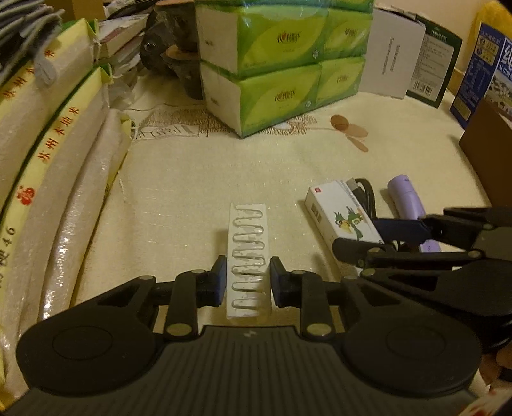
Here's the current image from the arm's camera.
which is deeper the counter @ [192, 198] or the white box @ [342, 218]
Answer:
The counter
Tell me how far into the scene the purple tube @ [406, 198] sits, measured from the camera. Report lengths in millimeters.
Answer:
210 millimeters
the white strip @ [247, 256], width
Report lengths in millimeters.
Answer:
25 millimeters
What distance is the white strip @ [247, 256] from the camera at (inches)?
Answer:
5.6 inches
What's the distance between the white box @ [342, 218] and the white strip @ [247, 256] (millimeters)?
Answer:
90 millimeters
